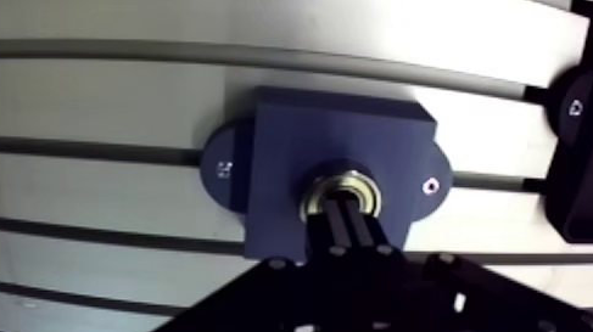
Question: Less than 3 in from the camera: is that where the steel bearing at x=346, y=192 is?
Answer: nope

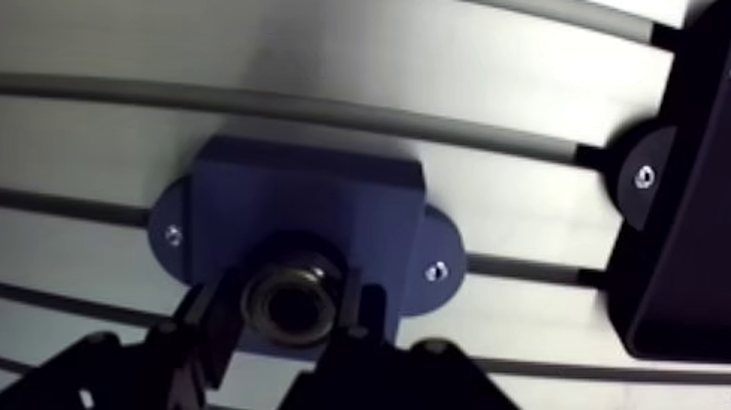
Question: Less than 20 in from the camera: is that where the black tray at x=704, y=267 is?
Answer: yep

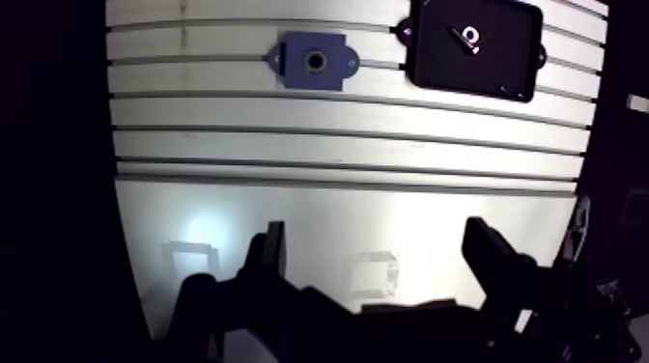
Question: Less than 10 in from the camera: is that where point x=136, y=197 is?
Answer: nope

